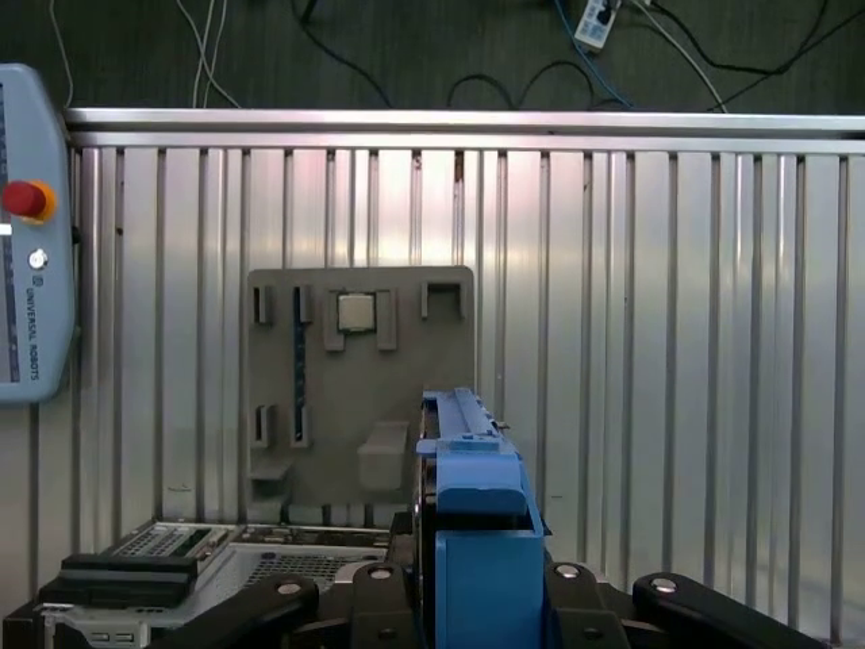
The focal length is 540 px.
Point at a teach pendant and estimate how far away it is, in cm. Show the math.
Position in the image: (29, 271)
Edge pixels: (38, 76), (38, 402)
Span in pixels = 402 - 76 = 326 px
Real span ≈ 28.8 cm
Depth = focal length × real span / span in pixels = 540 × 28.8 / 326 = 47.7 cm
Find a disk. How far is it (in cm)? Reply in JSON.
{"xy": [473, 500], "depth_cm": 11.1}
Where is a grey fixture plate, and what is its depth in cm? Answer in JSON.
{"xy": [358, 394], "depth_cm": 49.3}
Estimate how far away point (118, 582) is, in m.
0.354
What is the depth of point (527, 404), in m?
0.500
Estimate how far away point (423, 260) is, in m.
0.499
